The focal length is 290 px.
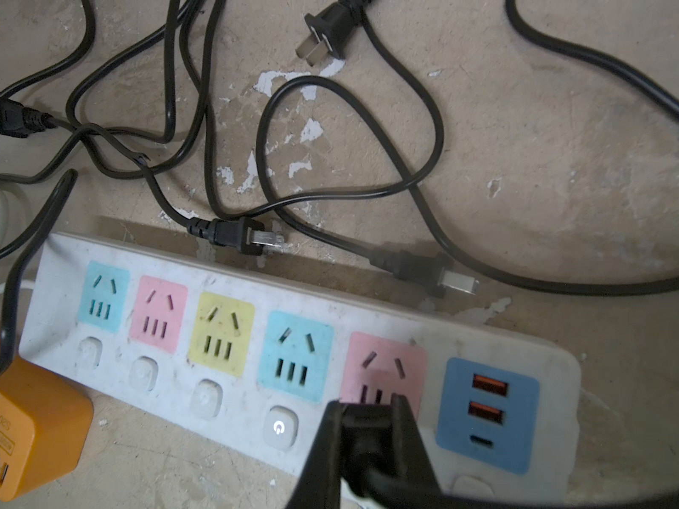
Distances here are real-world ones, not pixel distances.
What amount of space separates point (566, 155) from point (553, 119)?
0.018m

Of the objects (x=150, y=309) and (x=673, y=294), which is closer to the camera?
(x=673, y=294)

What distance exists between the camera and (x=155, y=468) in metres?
0.190

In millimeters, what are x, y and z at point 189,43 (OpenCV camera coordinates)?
(-111, -146, 219)

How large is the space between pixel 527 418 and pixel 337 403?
74 mm

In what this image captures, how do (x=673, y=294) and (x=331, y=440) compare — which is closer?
(x=331, y=440)

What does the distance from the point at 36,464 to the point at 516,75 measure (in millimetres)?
349

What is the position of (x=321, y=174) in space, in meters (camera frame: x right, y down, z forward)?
(-0.010, -0.045, 0.175)

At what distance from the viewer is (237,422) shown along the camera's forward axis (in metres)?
0.141

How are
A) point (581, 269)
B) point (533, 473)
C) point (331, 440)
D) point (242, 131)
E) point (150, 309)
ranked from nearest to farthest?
1. point (331, 440)
2. point (533, 473)
3. point (581, 269)
4. point (150, 309)
5. point (242, 131)

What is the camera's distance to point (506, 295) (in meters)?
0.136

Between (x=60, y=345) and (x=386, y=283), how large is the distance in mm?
199

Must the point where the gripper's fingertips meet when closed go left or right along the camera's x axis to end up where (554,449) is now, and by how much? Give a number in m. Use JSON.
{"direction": "right", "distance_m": 0.072}

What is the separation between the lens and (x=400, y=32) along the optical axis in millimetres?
168

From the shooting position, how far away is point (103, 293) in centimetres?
17.7

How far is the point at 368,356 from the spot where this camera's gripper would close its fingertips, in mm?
32

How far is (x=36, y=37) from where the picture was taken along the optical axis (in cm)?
27.8

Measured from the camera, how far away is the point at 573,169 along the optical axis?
0.433 feet

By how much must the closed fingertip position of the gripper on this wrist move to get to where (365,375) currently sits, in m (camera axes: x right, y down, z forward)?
(0.004, -0.001, 0.029)

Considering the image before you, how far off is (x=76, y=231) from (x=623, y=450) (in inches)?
14.13

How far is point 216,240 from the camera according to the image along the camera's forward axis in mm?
164

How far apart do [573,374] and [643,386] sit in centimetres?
4.9

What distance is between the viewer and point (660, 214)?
0.119 metres

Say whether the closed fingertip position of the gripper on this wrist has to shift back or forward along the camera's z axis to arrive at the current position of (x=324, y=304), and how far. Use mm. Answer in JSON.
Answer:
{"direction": "forward", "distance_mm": 39}

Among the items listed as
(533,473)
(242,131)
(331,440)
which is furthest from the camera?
(242,131)

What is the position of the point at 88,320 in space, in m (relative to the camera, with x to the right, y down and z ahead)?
(-0.147, 0.036, 0.178)
